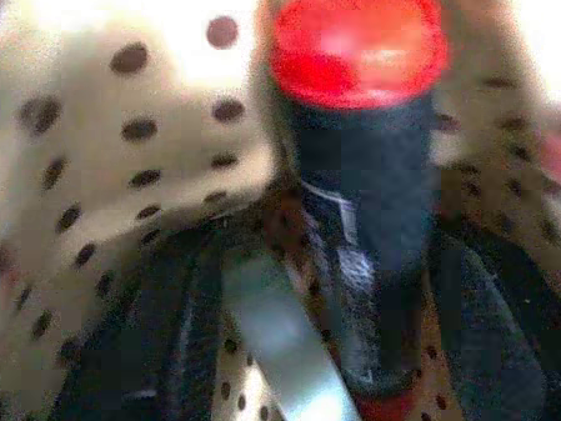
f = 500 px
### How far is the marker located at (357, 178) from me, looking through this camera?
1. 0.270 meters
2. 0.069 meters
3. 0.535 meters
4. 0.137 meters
2

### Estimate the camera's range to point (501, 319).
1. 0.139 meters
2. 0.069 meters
2

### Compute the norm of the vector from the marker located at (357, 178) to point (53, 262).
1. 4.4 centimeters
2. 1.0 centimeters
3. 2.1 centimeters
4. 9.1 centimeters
1

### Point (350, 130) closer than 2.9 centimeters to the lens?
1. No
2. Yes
1

